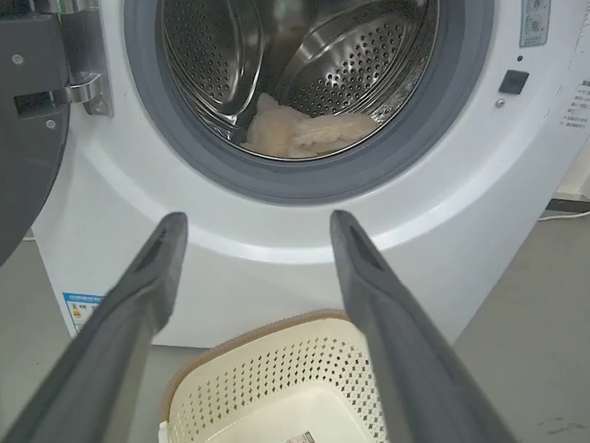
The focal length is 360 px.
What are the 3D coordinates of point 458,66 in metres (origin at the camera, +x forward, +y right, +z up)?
(0.343, 0.157, 0.150)

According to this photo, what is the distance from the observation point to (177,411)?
1.327 ft

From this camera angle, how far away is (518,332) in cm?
74.3

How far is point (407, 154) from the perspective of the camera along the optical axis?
399mm

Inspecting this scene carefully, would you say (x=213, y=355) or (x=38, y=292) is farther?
(x=38, y=292)

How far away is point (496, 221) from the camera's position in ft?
1.437

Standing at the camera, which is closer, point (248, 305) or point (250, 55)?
point (248, 305)

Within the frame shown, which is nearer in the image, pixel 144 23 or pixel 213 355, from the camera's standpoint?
pixel 144 23

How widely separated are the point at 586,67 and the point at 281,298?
425 millimetres

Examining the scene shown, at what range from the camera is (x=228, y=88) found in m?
0.712

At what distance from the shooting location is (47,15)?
0.832 ft

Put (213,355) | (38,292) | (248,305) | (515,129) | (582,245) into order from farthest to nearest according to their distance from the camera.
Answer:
(582,245)
(38,292)
(248,305)
(213,355)
(515,129)

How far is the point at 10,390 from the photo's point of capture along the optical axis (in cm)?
50.5

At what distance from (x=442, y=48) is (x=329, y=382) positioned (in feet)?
1.606

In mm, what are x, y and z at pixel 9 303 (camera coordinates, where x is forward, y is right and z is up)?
(612, -521, -152)

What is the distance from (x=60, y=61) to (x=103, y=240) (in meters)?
0.226

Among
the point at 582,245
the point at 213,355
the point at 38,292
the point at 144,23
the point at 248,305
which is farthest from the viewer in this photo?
the point at 582,245

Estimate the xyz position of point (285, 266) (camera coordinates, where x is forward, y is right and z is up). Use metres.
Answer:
(0.469, -0.013, -0.059)

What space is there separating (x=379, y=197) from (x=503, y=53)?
0.190m

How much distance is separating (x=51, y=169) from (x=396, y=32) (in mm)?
632

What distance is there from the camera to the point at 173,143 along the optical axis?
14.76 inches

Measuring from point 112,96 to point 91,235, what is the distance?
18.0 centimetres

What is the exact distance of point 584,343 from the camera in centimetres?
74.2
